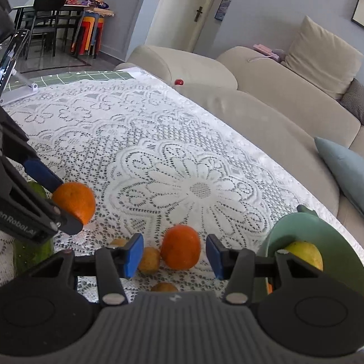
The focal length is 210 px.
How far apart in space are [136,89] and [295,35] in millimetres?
1232

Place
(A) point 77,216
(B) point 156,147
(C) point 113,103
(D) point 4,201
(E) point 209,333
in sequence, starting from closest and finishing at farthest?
1. (E) point 209,333
2. (D) point 4,201
3. (A) point 77,216
4. (B) point 156,147
5. (C) point 113,103

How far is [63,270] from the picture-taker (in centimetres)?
6.4

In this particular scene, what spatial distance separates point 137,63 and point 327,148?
0.839 metres

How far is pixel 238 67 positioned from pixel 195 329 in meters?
1.386

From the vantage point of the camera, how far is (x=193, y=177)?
1.046 feet

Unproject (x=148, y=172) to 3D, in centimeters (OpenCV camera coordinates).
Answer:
(-4.6, -1.3, 29.3)

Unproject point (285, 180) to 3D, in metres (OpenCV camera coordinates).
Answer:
(0.234, -0.004, 0.433)

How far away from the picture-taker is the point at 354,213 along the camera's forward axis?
49.3cm

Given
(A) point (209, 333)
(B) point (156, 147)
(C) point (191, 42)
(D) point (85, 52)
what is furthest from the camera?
(C) point (191, 42)

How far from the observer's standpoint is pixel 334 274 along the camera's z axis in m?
0.199

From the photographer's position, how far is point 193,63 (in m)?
0.890

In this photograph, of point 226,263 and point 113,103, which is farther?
point 113,103

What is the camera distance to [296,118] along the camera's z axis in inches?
39.66

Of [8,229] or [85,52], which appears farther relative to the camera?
[85,52]

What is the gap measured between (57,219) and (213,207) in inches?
8.13

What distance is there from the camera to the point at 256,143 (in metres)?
0.536

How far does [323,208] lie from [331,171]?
0.985 feet

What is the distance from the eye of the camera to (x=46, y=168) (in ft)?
0.567

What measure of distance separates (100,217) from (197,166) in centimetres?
18.6

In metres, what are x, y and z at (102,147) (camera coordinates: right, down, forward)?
(-0.121, -0.052, 0.300)

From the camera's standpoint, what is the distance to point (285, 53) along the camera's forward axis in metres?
1.049

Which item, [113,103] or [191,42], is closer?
[113,103]
